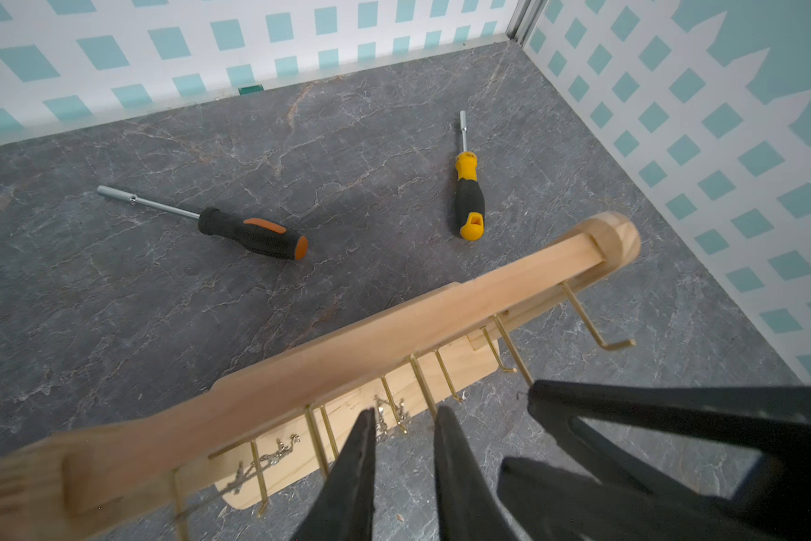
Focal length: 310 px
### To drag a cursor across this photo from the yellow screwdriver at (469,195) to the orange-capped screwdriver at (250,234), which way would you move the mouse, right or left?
left

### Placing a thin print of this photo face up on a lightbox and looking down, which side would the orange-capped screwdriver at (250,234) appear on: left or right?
left

